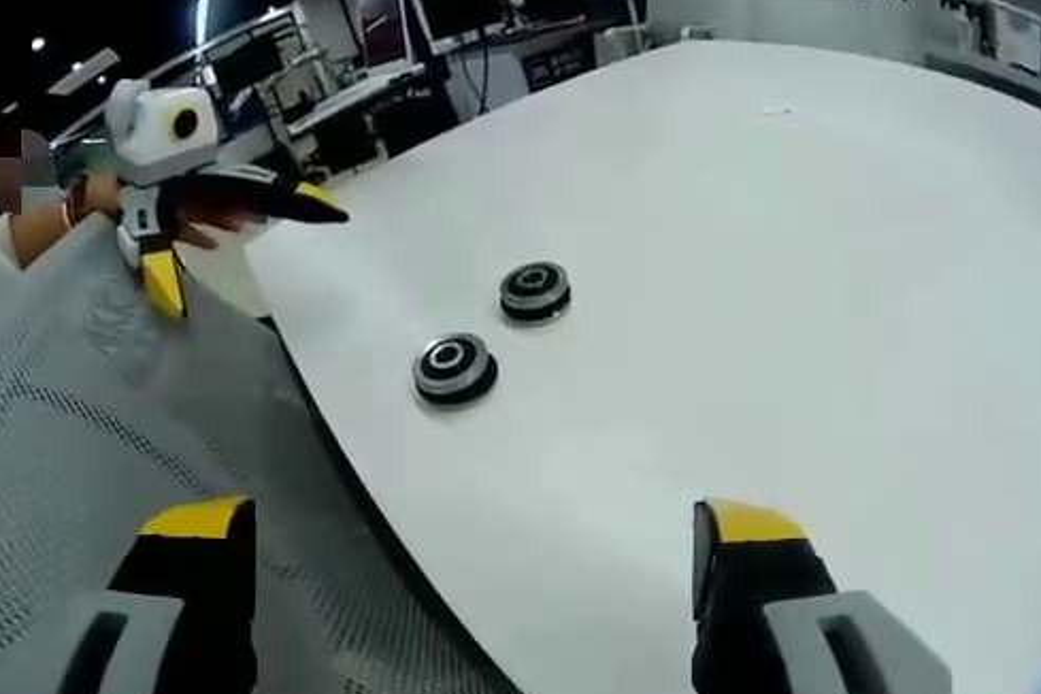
In the real world, how wide is the small metal wheel at (452, 369)?
a. 0.044 metres
b. 0.017 metres
c. 0.010 metres
d. 0.027 metres
a
Give me the depth of the small metal wheel at (452, 369).
a. 1.242 metres
b. 0.232 metres
c. 0.406 metres
d. 0.710 metres
b
